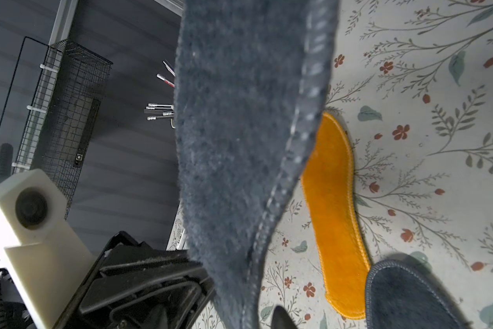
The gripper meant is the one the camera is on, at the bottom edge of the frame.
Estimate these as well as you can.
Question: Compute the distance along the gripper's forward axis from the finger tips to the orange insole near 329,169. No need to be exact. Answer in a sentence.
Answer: In the pointing direction, the distance still to close between the jaws and the orange insole near 329,169 is 24 cm.

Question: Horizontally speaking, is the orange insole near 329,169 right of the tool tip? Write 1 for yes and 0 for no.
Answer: 1

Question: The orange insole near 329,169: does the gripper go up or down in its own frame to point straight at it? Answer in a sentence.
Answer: In gripper coordinates, the vertical direction toward the orange insole near 329,169 is down.

